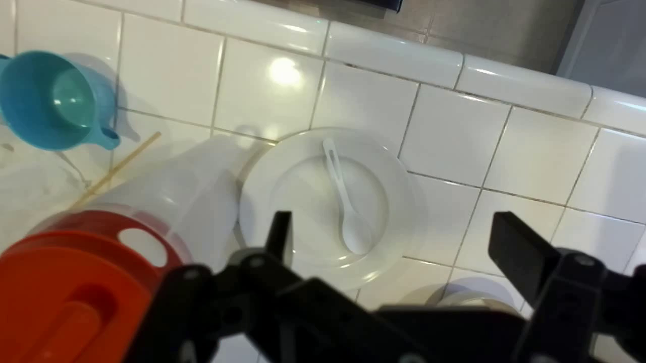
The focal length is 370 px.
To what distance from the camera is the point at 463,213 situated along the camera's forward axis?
1.526ft

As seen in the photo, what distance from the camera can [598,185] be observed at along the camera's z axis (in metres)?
0.457

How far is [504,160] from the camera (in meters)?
0.445

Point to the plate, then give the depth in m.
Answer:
[303,201], 0.454 m

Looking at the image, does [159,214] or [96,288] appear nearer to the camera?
[96,288]

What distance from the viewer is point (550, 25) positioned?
1309 millimetres

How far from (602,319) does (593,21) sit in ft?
4.538

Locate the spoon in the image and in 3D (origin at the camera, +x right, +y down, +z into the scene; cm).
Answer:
[356,232], at (3.9, 6.1, 45.3)

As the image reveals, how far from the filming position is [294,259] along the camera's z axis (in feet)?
1.525

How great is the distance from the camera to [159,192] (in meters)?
0.268

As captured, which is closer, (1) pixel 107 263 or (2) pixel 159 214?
(1) pixel 107 263

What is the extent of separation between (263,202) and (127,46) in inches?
9.03

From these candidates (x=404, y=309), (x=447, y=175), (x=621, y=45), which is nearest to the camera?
(x=404, y=309)

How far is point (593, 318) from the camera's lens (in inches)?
3.31

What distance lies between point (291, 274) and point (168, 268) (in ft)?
0.569

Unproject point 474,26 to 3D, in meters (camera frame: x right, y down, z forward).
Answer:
(0.531, -0.550, 1.311)

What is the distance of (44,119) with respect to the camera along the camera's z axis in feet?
1.322

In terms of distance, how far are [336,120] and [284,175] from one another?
0.090 metres

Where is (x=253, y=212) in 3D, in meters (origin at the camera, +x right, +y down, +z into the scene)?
(-0.085, 0.036, 0.446)
